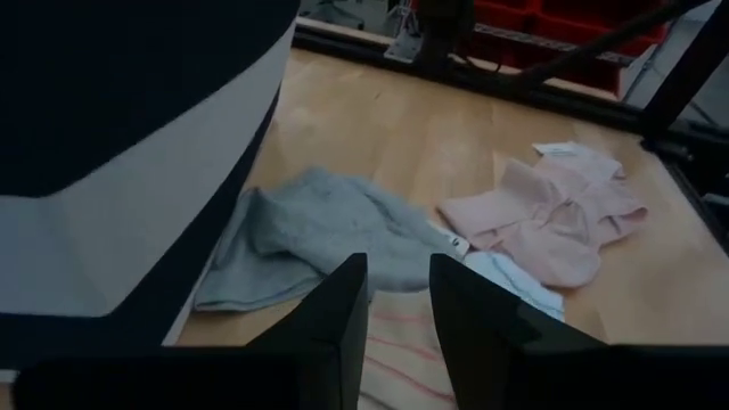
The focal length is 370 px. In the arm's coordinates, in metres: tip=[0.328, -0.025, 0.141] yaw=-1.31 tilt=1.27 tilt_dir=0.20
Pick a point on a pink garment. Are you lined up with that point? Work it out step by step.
Pink garment: at (560, 208)
Where the gripper would land if lowered straight down: below the image
Error right in the image: about 0.214 m
Error up in the image: about 0.228 m
Image right, in the arm's axes = (cos(yaw), sin(yaw)) = (cos(-1.31), sin(-1.31)) = (0.258, -0.966)
Image up, in the arm's axes = (-sin(yaw), cos(yaw)) = (0.966, 0.258)
Move = error right * image right + error up * image up = 0.214 * (0.258, -0.966) + 0.228 * (0.966, 0.258) = (0.275, -0.148) m
New position = tip + move = (0.328, -0.025) + (0.275, -0.148) = (0.603, -0.173) m
Distance to move = sqrt(0.275^2 + (-0.148)^2) = 0.312 m
Lined up (within 0.02 m)? 0.312 >= 0.02, so no
